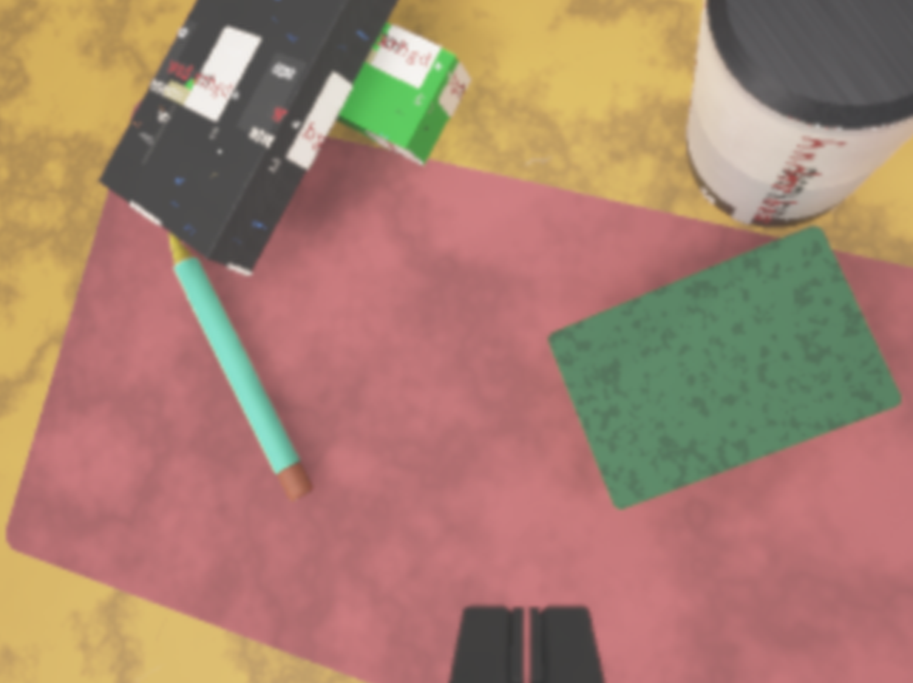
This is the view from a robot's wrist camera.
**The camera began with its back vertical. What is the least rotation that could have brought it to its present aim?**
75 deg

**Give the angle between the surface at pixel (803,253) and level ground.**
0 deg

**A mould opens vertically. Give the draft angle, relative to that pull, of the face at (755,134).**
0 deg

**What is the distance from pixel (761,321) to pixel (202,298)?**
0.219 m

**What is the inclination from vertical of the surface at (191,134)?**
67 deg

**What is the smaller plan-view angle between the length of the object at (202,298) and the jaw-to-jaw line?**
60 deg

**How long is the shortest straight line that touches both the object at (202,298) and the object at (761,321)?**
0.112 m

